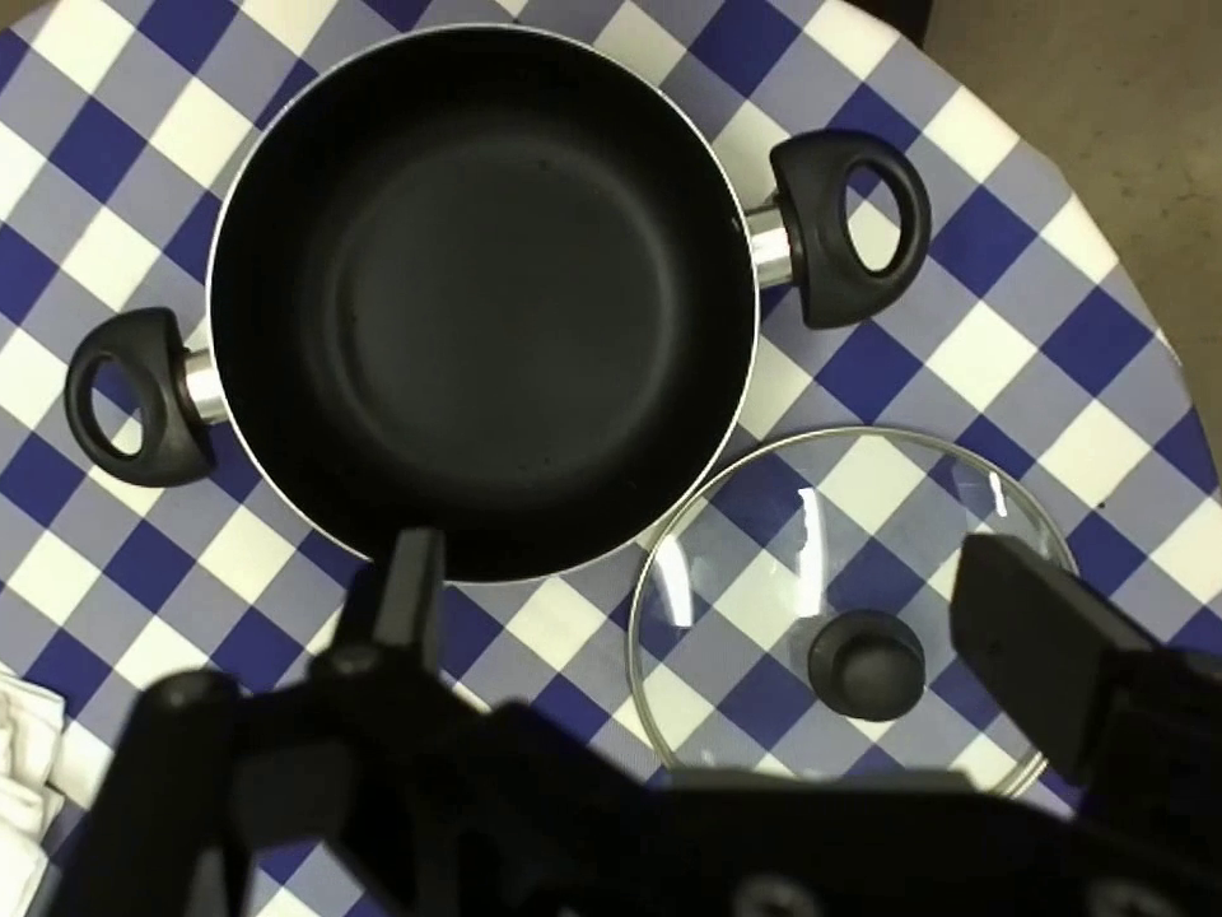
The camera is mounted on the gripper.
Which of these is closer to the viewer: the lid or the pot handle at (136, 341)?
the pot handle
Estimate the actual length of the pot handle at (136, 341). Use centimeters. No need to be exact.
approx. 8 cm
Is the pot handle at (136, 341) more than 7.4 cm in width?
no
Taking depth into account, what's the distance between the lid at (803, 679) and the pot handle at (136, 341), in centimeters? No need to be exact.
approx. 40 cm
